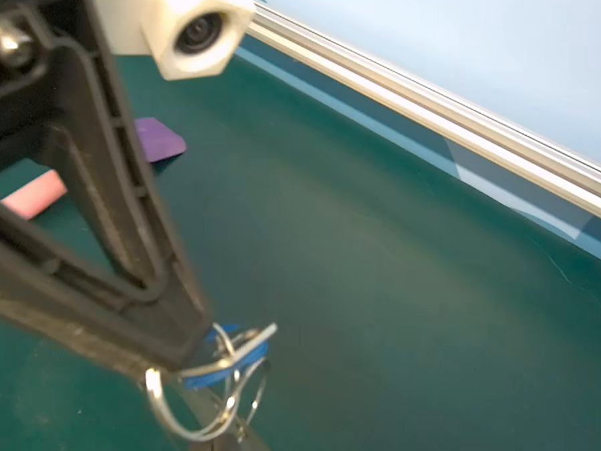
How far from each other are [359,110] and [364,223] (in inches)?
6.81

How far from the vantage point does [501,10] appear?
1.531 ft

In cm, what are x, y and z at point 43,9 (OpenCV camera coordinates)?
(-5.2, -4.1, 8.1)

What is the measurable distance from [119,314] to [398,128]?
0.51 metres

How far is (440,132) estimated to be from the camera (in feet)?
1.63

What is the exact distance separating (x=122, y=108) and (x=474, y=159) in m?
0.50

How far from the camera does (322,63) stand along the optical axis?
1.691 feet

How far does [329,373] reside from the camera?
348 mm

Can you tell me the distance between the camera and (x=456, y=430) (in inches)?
13.85

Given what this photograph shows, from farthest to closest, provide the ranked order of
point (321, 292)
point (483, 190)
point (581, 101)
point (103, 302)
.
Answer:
point (483, 190), point (581, 101), point (321, 292), point (103, 302)

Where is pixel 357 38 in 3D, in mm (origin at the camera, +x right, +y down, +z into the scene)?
(62, -206, 543)

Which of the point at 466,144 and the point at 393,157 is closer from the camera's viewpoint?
the point at 466,144

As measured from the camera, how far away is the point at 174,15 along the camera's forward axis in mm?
105

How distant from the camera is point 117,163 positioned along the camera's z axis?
0.10 m

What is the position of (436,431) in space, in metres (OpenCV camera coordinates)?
(0.088, 0.132, 0.346)

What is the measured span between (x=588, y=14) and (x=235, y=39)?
0.41m

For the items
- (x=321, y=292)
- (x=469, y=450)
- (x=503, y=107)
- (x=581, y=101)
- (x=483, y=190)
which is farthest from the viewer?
(x=483, y=190)

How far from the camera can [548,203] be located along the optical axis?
1.733ft

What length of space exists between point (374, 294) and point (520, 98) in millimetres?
247

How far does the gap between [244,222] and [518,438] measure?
0.830 feet

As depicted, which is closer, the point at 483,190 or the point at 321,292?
the point at 321,292

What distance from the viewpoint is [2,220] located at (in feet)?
0.25

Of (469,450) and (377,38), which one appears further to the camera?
(377,38)
